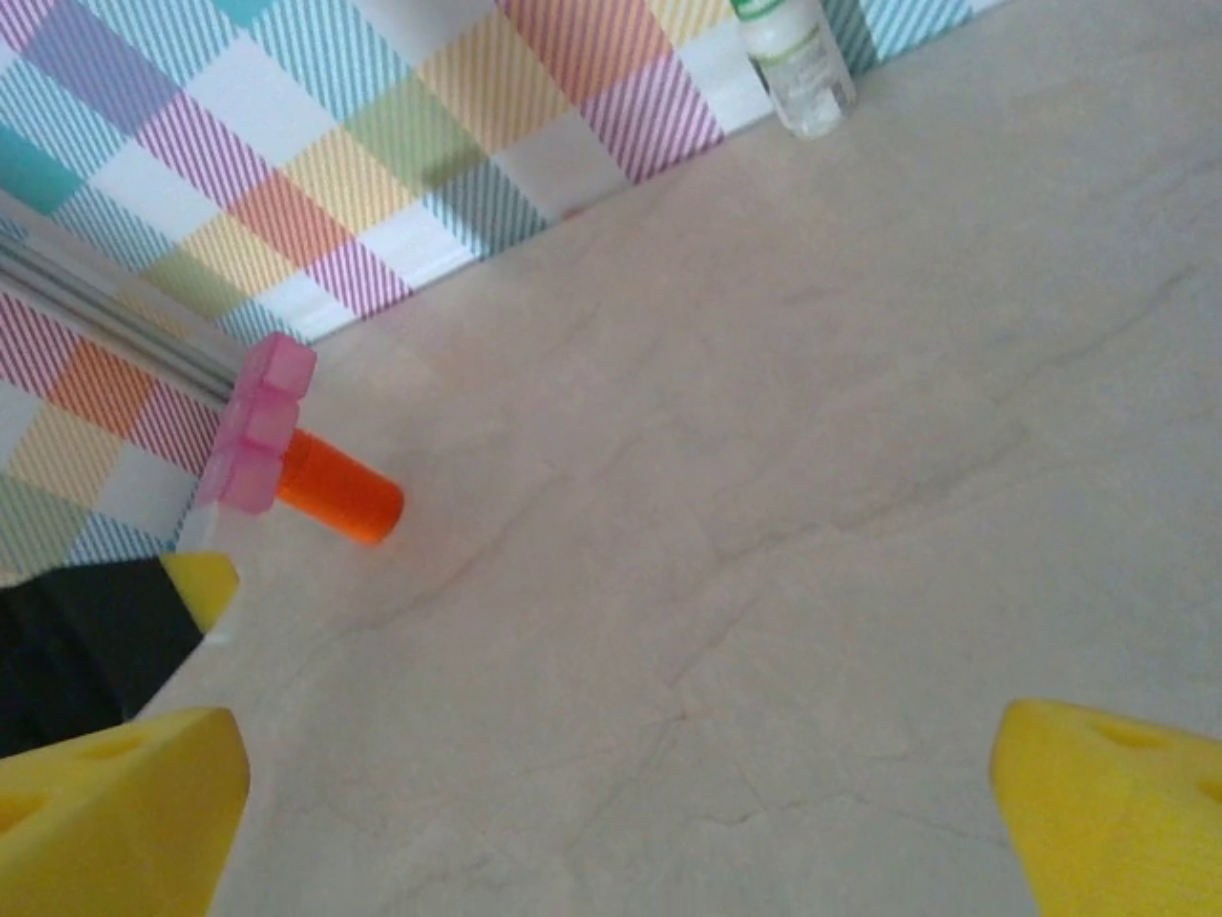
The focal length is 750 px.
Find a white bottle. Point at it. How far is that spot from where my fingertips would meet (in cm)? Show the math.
Where the fingertips would meet: at (614, 744), depth ≈ 9.3 cm
White bottle: at (787, 33), depth ≈ 44.8 cm
Forward = object depth - fingertip depth = 44.8 - 9.3 = 35.5 cm
Right of the fingertips ≈ 11.0 cm
Down from the fingertips ≈ -29.3 cm
Distance = √(forward² + right² + down²) = √(35.5² + 11.0² + (-29.3)²) = 47.3 cm
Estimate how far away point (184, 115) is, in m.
0.617
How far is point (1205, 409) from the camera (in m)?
0.291
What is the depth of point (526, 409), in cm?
55.0
